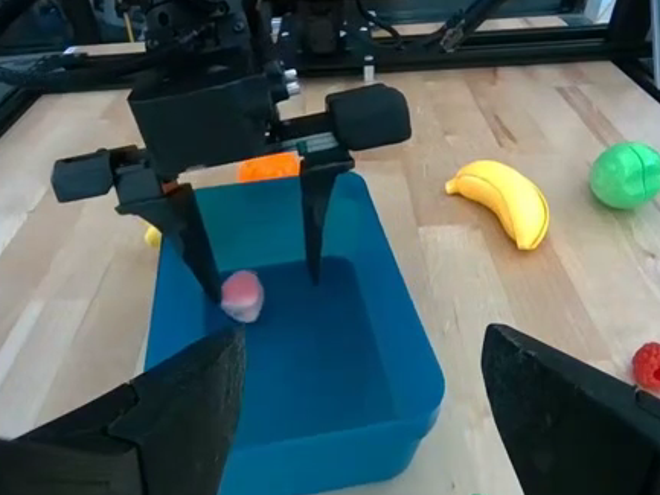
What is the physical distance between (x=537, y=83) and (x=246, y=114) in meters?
0.48

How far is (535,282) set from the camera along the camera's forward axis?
334 millimetres

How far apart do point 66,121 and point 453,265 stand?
47.0 cm

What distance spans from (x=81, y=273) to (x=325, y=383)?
210 mm

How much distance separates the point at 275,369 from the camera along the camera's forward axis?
0.942 ft

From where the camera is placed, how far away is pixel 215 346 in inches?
3.45

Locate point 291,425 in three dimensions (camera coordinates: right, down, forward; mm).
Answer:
(-20, 95, 259)

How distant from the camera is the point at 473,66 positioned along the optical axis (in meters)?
0.62

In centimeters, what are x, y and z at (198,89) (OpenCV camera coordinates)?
(-5.4, -6.5, 20.3)

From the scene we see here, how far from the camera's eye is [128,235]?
0.40 metres

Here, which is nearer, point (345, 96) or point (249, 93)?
point (249, 93)

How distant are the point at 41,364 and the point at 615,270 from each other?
0.38 m

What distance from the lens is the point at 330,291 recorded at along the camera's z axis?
334mm

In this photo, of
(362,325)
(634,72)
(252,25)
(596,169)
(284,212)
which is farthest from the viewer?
(634,72)

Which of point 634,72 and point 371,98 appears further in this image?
point 634,72

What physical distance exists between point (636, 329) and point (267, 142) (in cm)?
24.6

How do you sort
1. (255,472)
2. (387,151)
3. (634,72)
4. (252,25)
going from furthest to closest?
1. (634,72)
2. (387,151)
3. (252,25)
4. (255,472)

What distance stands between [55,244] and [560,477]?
40.7cm

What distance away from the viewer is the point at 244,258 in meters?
0.35

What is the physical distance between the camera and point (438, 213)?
396mm

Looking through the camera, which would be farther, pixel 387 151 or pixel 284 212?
pixel 387 151

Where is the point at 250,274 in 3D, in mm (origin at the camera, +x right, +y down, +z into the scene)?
(-50, 18, 311)

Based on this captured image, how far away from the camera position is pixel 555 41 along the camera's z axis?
0.63m
